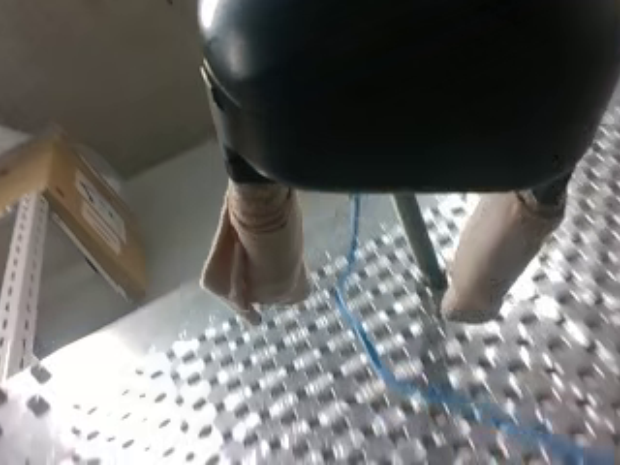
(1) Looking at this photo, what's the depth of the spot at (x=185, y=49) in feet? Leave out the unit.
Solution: 7.9
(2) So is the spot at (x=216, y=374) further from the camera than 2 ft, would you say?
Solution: no
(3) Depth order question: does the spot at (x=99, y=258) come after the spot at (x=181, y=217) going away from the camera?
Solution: no
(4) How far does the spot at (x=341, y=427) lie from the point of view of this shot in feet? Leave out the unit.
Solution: 0.9
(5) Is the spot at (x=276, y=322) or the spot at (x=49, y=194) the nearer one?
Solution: spot at (x=276, y=322)
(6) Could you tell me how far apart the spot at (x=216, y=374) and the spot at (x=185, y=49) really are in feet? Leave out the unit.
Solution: 7.4
